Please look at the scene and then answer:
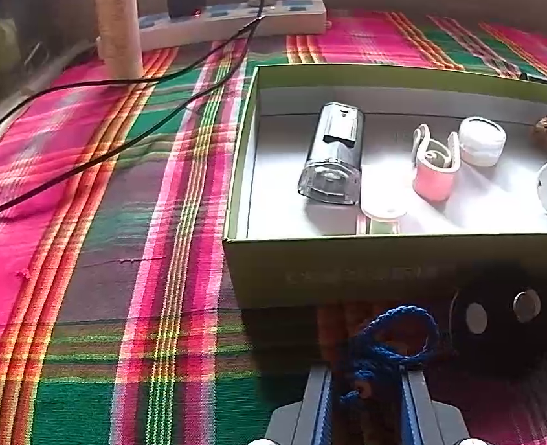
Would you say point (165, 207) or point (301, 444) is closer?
point (301, 444)

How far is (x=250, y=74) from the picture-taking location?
30.8 cm

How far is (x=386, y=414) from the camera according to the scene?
0.112 meters

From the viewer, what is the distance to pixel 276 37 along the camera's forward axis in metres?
0.381

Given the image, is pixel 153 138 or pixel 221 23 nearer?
pixel 153 138

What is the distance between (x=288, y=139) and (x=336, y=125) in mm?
40

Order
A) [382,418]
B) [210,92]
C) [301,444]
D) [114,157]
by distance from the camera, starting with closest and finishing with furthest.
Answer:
[301,444]
[382,418]
[114,157]
[210,92]

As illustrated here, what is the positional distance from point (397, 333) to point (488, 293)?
1.40 inches

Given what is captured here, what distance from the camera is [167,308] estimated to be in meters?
0.151

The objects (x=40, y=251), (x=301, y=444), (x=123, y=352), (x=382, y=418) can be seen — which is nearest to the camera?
(x=301, y=444)

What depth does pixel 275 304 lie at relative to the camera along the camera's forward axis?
14.3 cm

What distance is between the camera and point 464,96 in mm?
229

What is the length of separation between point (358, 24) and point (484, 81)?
250 mm

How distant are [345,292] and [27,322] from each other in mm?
140

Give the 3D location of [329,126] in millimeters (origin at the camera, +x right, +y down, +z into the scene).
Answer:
(26, -47, 192)

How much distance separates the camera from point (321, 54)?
0.333m

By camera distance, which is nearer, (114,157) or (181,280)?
(181,280)

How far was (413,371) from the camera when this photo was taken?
0.104 meters

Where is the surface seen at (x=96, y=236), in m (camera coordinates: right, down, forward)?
(-0.089, 0.005, 0.186)

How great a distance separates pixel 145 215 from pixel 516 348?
6.76 inches

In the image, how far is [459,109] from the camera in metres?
0.235

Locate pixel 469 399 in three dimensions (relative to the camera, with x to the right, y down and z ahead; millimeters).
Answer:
(64, 59, 111)

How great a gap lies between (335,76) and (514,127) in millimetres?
128
